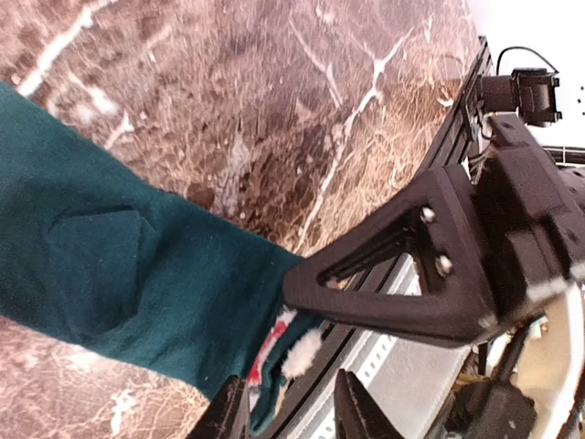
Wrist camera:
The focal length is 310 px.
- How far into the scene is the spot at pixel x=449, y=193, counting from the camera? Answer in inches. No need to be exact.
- 4 inches
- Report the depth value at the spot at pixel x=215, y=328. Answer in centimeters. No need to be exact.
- 14 centimeters
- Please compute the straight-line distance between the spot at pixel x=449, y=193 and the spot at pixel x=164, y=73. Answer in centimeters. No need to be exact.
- 13 centimeters
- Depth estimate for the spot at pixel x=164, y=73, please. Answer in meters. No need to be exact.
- 0.13 meters
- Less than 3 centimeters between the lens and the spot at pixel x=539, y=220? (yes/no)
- no
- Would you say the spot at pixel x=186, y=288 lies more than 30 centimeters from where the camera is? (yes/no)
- no
